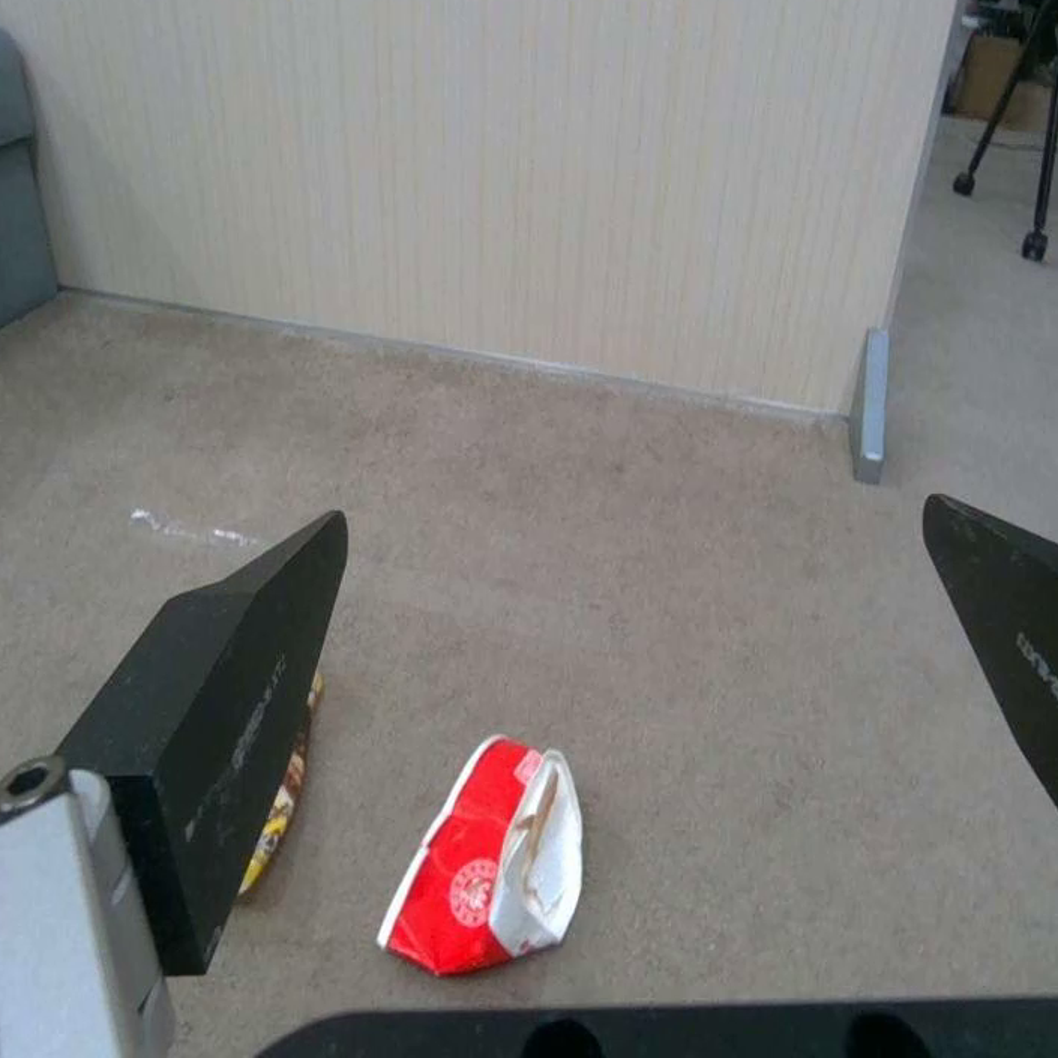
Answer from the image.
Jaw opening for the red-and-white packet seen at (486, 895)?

0.112 m.

